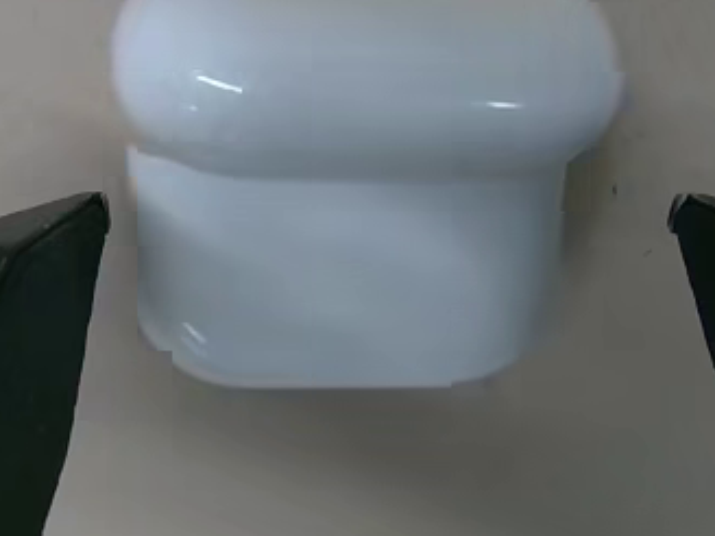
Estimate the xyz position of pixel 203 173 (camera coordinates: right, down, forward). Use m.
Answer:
(-0.016, -0.010, 0.088)

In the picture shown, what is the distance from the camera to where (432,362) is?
9.9cm

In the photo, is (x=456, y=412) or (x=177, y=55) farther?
(x=456, y=412)

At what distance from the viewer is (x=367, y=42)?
78 mm

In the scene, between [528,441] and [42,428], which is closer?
[42,428]

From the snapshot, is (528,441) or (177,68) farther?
(528,441)

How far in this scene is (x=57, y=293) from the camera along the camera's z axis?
3.27 inches

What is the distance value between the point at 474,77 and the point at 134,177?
39mm

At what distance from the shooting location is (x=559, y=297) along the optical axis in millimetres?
109

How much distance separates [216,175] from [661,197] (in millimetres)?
56

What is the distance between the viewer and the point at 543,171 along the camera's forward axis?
9.1 centimetres

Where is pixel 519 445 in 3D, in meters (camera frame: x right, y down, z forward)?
(0.020, 0.022, 0.111)

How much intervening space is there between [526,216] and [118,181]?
1.93 inches

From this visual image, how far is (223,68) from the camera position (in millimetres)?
77

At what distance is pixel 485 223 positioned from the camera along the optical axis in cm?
9.3

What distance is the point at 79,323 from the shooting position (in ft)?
0.297

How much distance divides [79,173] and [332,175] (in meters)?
0.036

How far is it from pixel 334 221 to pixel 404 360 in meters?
0.019

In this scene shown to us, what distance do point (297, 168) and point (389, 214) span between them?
1.2 cm

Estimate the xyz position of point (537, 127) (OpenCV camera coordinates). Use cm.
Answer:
(1.7, -1.3, 8.2)

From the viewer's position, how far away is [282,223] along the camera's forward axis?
9.1 cm
